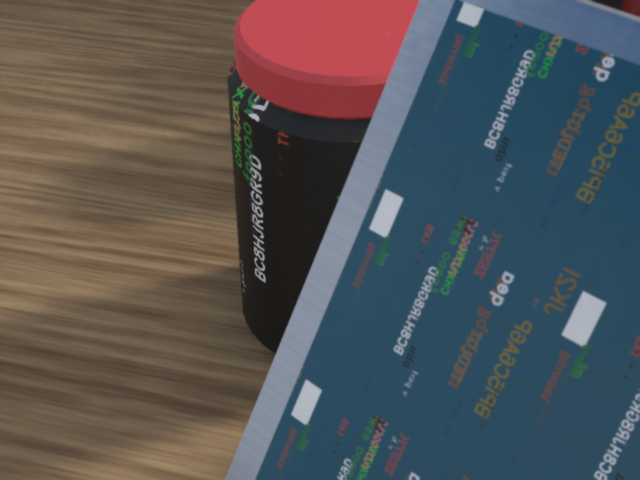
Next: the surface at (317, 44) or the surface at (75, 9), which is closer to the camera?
The surface at (317, 44) is the nearer one.
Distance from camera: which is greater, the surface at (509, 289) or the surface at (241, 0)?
The surface at (241, 0) is the more distant one.
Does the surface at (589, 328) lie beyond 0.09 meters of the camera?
yes
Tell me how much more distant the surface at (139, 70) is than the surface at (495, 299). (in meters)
Depth difference is 0.331 meters.
